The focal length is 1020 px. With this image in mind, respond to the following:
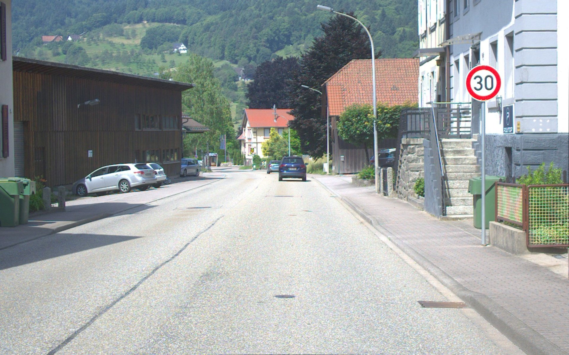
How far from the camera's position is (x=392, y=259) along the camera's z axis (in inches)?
610

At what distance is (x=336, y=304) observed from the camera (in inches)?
420

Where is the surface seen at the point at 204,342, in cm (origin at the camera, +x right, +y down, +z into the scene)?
(-64, 139, 841)

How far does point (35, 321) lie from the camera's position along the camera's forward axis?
31.1ft

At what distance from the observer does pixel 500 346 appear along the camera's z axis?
8437mm

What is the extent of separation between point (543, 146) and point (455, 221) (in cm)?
323

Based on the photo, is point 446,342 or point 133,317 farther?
point 133,317

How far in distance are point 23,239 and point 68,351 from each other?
1228 centimetres

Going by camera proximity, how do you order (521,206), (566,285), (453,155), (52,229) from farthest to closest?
(453,155), (52,229), (521,206), (566,285)

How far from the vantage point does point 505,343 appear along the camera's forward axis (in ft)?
28.1

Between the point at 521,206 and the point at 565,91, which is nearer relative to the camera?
the point at 521,206

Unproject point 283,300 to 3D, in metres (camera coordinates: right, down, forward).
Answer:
(0.01, 1.37, 11.10)

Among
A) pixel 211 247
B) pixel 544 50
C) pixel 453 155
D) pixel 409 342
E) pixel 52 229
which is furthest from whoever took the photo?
pixel 453 155

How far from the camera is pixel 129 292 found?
1127 centimetres

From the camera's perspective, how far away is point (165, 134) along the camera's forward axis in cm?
7159

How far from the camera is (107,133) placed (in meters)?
60.8

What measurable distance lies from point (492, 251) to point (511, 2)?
8.48 meters

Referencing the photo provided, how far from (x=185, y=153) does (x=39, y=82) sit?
25319mm

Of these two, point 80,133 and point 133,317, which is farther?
point 80,133

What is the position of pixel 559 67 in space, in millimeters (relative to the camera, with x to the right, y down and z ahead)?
(5506, -2115, 20225)

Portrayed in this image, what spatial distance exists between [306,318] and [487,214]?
11.6 meters

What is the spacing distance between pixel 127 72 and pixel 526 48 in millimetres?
43088

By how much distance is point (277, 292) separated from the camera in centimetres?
1157
